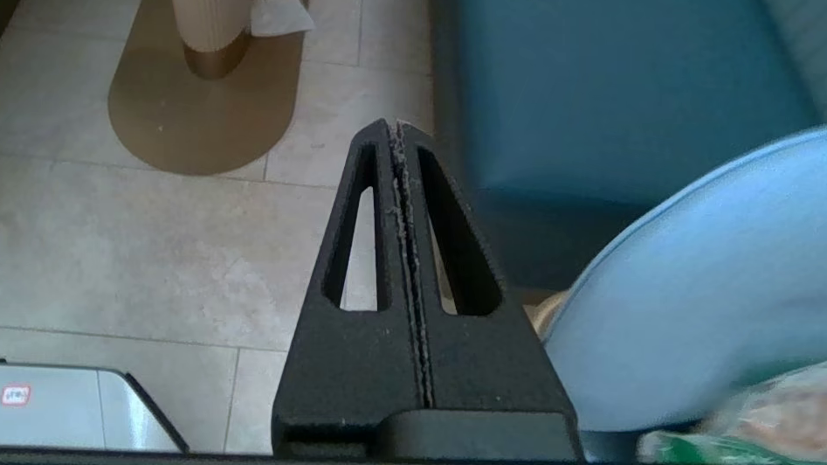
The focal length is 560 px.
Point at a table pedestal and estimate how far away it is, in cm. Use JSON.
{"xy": [203, 86], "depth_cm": 117.6}
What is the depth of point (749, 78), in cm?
77.8
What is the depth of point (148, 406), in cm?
68.7
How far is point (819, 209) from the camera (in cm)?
32.1
